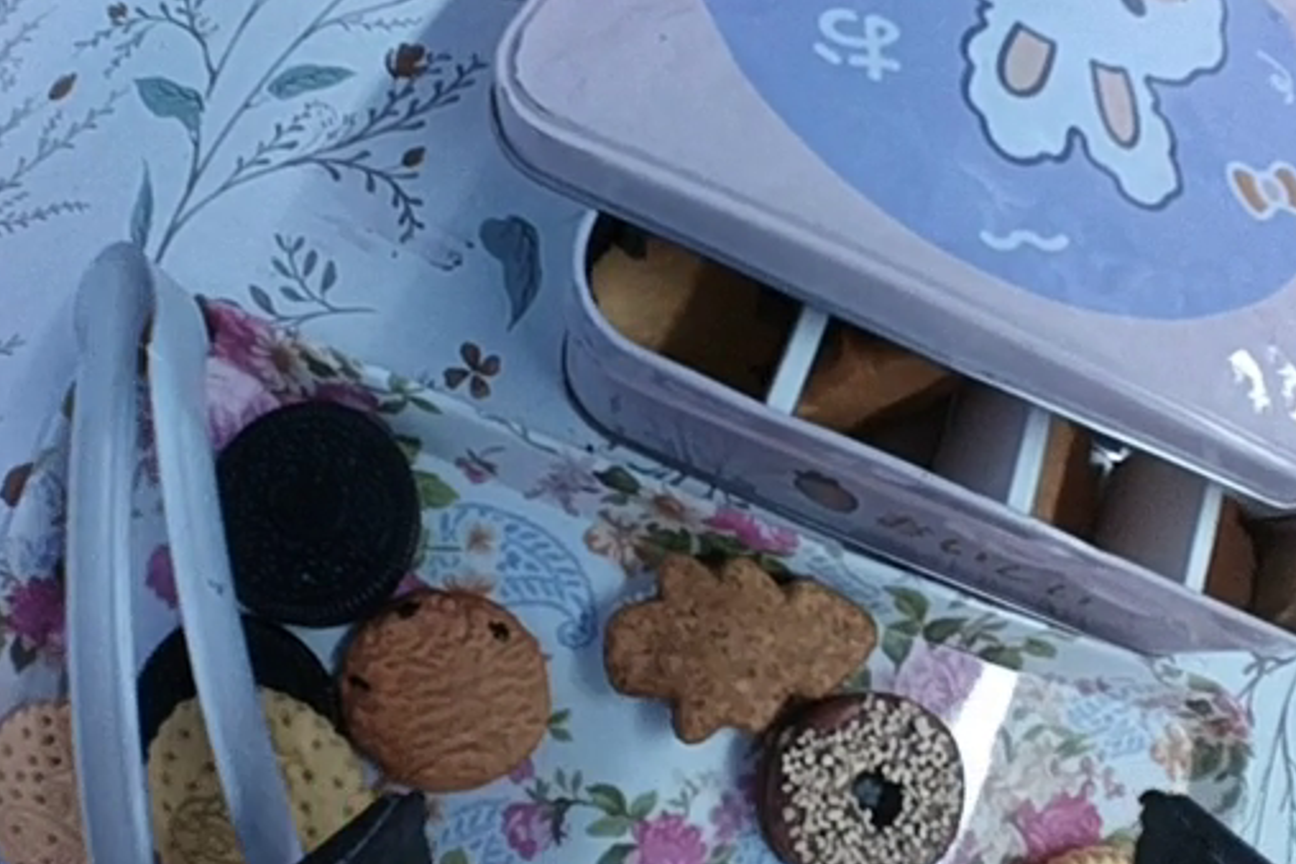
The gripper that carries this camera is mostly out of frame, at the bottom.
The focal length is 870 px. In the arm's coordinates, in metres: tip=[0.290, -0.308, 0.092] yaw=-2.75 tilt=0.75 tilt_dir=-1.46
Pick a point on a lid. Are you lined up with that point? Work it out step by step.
Lid: at (931, 65)
Going straight down, the gripper lands at: (684, 763)
Offset right in the picture: about 0.033 m
Offset up in the picture: about 0.128 m
Picture right, in the arm's axes = (cos(yaw), sin(yaw)) = (cos(-2.75), sin(-2.75)) = (-0.924, -0.382)
Picture up, in the arm's axes = (-sin(yaw), cos(yaw)) = (0.382, -0.924)
Move = offset right * picture right + offset up * picture up = 0.033 * (-0.924, -0.382) + 0.128 * (0.382, -0.924) = (0.018, -0.131) m
New position = tip + move = (0.290, -0.308) + (0.018, -0.131) = (0.308, -0.439) m
Length of the move = sqrt(0.018^2 + (-0.131)^2) = 0.132 m
Lined up (within 0.02 m)? 0.132 >= 0.02, so no
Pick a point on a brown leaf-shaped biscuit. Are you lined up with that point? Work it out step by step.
Brown leaf-shaped biscuit: at (727, 645)
Going straight down, the gripper lands at: (684, 763)
Offset right in the picture: about 0.007 m
Offset up in the picture: about 0.025 m
Picture right, in the arm's axes = (cos(yaw), sin(yaw)) = (cos(-2.75), sin(-2.75)) = (-0.924, -0.382)
Picture up, in the arm's axes = (-sin(yaw), cos(yaw)) = (0.382, -0.924)
Move = offset right * picture right + offset up * picture up = 0.007 * (-0.924, -0.382) + 0.025 * (0.382, -0.924) = (0.003, -0.026) m
New position = tip + move = (0.290, -0.308) + (0.003, -0.026) = (0.293, -0.334) m
Length of the move = sqrt(0.003^2 + (-0.026)^2) = 0.026 m
Lined up (within 0.02 m)? 0.026 >= 0.02, so no
